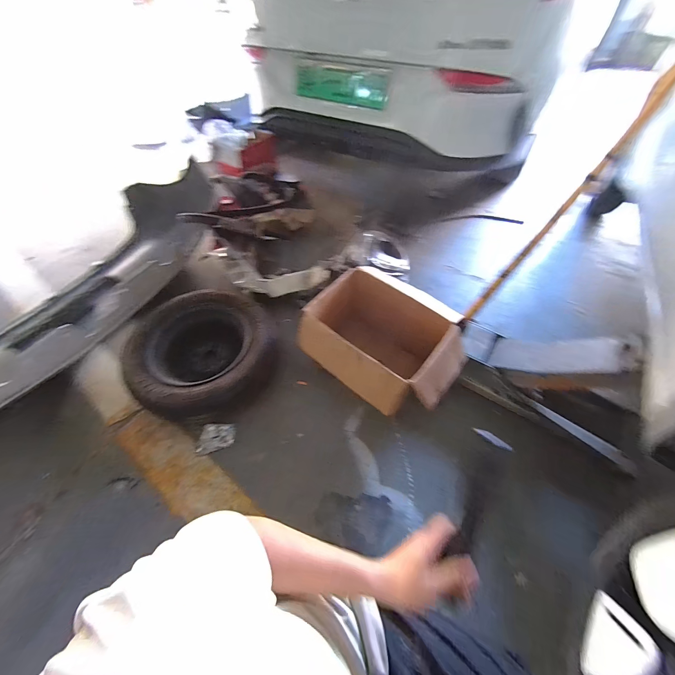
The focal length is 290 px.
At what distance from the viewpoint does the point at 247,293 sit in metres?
1.216

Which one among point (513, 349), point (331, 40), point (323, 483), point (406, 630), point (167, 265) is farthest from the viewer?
point (331, 40)

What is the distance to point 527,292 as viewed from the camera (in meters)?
1.382

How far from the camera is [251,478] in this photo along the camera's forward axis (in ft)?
2.967

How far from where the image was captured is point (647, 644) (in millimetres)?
384

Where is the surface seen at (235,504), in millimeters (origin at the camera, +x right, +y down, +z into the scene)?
(-303, 495, 863)

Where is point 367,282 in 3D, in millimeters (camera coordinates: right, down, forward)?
(109, -195, 1040)

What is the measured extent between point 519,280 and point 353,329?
0.911 meters

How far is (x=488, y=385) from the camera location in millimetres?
1065

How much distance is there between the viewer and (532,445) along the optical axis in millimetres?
968

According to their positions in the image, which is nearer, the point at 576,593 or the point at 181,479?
the point at 576,593

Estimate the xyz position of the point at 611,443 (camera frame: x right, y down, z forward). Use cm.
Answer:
(79.3, 30.7, 84.5)

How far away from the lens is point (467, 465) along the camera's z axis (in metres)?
0.986

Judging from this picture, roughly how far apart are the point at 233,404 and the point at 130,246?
42.80 inches

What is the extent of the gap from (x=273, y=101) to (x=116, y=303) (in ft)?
4.286

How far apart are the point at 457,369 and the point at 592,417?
1.503 feet

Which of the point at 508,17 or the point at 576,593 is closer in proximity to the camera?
the point at 576,593

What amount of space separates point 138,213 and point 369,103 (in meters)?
1.264

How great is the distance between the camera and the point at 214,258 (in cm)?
130.5

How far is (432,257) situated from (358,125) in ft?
2.638

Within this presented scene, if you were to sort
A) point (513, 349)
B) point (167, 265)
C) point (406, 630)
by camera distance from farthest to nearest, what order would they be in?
point (167, 265)
point (513, 349)
point (406, 630)

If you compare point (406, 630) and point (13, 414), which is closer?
point (406, 630)

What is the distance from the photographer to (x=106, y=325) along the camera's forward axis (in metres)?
1.103
